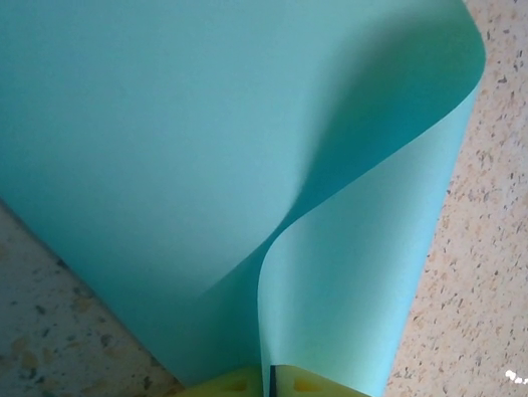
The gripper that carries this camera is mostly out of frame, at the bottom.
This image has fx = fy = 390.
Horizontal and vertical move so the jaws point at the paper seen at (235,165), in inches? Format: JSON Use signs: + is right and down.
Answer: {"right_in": -0.3, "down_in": -2.0}
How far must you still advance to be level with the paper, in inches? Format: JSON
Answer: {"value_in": 0.3}
